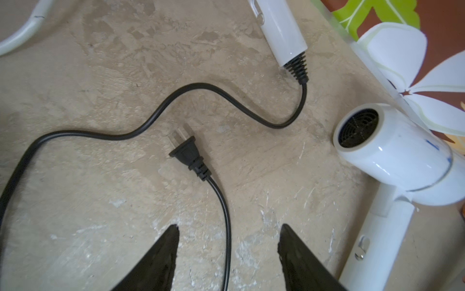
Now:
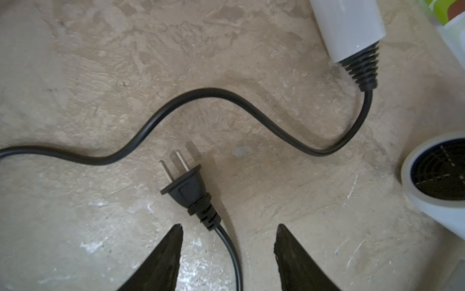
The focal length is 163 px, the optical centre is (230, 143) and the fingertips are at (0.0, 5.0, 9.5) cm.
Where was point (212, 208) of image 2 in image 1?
[204, 166]
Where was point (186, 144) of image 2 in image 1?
[183, 125]
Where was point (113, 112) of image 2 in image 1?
[129, 105]
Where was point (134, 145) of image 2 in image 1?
[146, 125]
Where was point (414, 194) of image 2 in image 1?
[340, 149]
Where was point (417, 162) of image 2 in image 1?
[341, 129]
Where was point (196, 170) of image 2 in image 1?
[192, 139]
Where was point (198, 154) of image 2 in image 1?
[192, 132]
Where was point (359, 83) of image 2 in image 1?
[298, 79]
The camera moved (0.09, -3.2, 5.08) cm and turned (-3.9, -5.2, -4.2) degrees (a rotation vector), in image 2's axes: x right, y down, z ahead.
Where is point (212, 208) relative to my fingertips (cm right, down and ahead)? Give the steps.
Match in image 1: (204, 166)
Lens distortion: small
With the camera's turn undone = (204, 166) rotated by (3.9, 5.2, 4.2) degrees = (218, 153)
Shift in y = 153 − 208 = -55 px
Pixels from centre = 153 − 143 = 10 px
Depth = (focal length × move down − pixels from centre × move ahead) / shift = (163 × (-3.2) − 10 × 5.08) / (-55) = (-521.6 − 50.8) / (-55) = -572.4 / (-55) = 10.4 cm
Right of the camera ≈ -1.2 cm
Down from the camera ≈ 3.9 cm
From the fingertips = (right, down, depth) − fingertips = (-1.2, 3.9, 10.4) − (0.0, 5.0, 9.5) = (-1.2, -1.1, 0.9) cm
Would the fingertips close on that exact spot? maybe
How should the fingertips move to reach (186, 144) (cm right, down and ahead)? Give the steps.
Match in image 1: (183, 125)
Lens distortion: small
With the camera's turn undone = (183, 125) rotated by (3.9, 5.2, 4.2) degrees = (200, 111)
Shift in y = 111 − 144 = -33 px
Pixels from centre = 111 − 143 = -32 px
Depth = (focal length × move down − pixels from centre × move ahead) / shift = (163 × (-3.2) − (-32) × 5.08) / (-33) = (-521.6 − (-162.56)) / (-33) = -359.04 / (-33) = 10.9 cm
Right of the camera = (x − centre x) × depth / focal length = (186 − 230) × 10.9 / 163 = -2.9 cm
Down from the camera = (y − centre y) × depth / focal length = (144 − 143) × 10.9 / 163 = 0.1 cm
From the fingertips = (right, down, depth) − fingertips = (-2.9, 0.1, 10.9) − (0.0, 5.0, 9.5) = (-2.9, -4.9, 1.4) cm
Would the fingertips close on that exact spot? no
